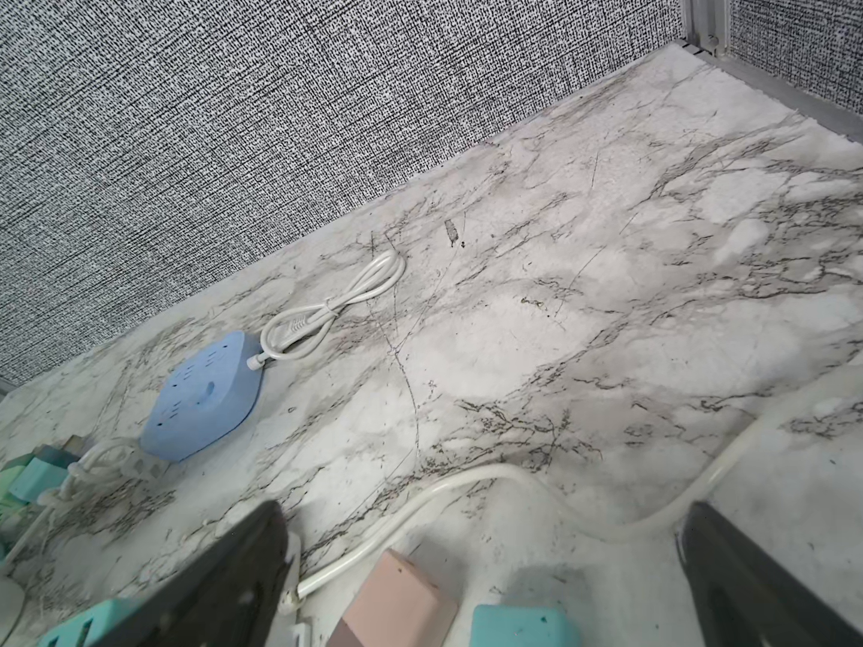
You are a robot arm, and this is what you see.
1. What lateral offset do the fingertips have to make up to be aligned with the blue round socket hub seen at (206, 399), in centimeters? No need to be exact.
Left 25 centimeters.
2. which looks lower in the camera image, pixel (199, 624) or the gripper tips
Pixel (199, 624).
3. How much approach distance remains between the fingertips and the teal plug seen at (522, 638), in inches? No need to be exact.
1 inch.
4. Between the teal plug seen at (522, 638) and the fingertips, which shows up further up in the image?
The fingertips.
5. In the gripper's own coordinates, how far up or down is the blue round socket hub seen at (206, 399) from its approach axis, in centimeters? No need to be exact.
Down 14 centimeters.
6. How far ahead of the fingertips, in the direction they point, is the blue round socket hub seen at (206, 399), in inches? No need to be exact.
8 inches.
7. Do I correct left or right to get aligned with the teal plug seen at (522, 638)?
Right.
